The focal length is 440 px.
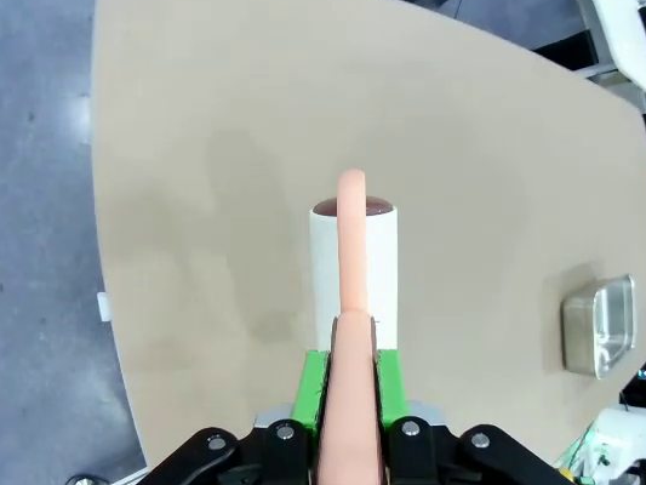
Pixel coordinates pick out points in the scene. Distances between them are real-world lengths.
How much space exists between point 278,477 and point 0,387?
1112 millimetres

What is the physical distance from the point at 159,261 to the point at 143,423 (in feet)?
0.35

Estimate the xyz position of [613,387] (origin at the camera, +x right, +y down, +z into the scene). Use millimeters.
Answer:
(523, 258, 640)

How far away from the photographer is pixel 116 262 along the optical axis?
0.841 ft

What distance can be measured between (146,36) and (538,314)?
1.684ft

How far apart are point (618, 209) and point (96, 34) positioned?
842mm

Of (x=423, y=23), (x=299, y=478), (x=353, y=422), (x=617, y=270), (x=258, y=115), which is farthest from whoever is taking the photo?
(x=617, y=270)

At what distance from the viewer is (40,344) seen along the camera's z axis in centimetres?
90.2

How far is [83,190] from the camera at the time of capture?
1.00 meters

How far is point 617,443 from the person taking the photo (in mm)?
813

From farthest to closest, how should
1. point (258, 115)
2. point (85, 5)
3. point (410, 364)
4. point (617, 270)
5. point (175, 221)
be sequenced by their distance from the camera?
point (85, 5) → point (617, 270) → point (410, 364) → point (258, 115) → point (175, 221)

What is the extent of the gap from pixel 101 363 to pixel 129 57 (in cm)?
93.1

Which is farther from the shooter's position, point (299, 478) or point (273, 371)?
point (273, 371)

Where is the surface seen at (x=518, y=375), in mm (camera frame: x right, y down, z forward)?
(229, 156, 467)

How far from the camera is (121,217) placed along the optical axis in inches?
10.25

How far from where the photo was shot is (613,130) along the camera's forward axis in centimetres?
72.8

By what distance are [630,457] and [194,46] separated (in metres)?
1.18

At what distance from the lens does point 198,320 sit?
11.07 inches

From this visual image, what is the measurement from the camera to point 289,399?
0.31 m

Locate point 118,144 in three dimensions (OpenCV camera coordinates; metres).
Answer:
(-0.134, -0.064, 0.262)

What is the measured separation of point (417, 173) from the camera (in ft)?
1.32

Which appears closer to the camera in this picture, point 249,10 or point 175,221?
point 175,221
